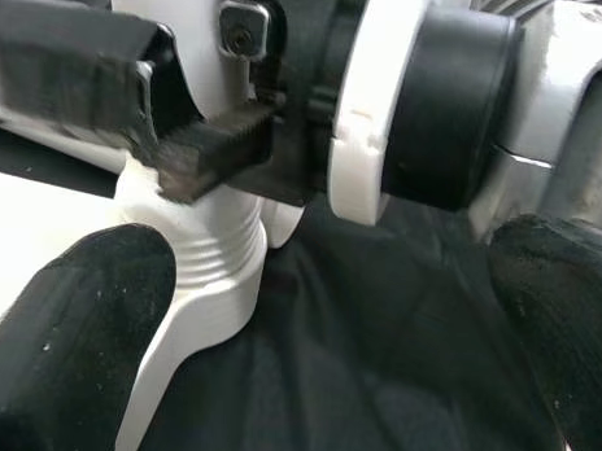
Operator: Let me know the depth of the ribbed socket at (196, 267).
Robot: about 6.8 inches
Operator: How far from point (47, 340) is the ribbed socket at (196, 267)?
Robot: about 4.4 inches
Operator: Work out how far point (326, 419) is from the camera's viewpoint.
Robot: about 7.1 inches
